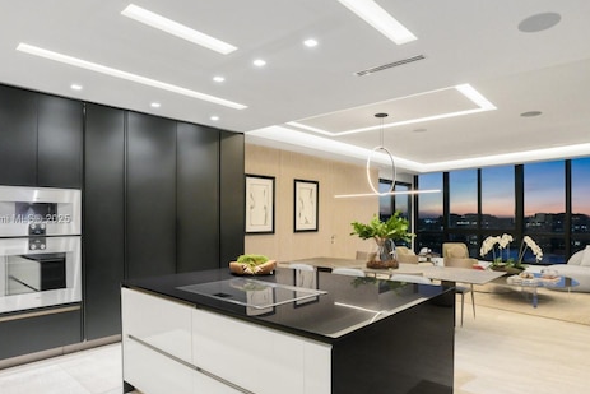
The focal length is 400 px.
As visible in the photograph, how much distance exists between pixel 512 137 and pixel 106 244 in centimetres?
626

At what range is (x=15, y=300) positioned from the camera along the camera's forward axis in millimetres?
3726

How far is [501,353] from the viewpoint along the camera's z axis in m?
3.79

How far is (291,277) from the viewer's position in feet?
10.4

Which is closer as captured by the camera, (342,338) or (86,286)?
(342,338)

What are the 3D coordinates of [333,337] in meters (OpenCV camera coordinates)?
(0.17, 0.60, 1.66)

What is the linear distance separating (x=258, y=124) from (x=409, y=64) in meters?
2.44

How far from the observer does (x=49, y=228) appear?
12.8 feet

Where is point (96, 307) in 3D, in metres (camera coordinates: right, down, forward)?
(-2.07, 1.17, 4.18)

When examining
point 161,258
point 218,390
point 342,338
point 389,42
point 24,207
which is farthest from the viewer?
point 161,258

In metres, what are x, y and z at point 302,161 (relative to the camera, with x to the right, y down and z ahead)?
(0.16, -0.65, 7.39)

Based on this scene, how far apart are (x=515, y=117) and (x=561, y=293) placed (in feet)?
10.9

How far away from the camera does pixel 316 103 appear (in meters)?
4.23

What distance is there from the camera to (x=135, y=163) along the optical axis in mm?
4545

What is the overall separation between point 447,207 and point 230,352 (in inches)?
365

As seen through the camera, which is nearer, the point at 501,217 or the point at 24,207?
the point at 24,207

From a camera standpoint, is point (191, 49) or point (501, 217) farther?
point (501, 217)

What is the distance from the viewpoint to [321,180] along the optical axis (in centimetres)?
780

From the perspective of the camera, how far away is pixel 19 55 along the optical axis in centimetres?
312

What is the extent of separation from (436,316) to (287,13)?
2.10m

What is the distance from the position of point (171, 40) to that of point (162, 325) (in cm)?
197

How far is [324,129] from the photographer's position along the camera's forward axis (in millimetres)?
6367

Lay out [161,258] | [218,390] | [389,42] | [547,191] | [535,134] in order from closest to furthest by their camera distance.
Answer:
[218,390] < [389,42] < [161,258] < [535,134] < [547,191]
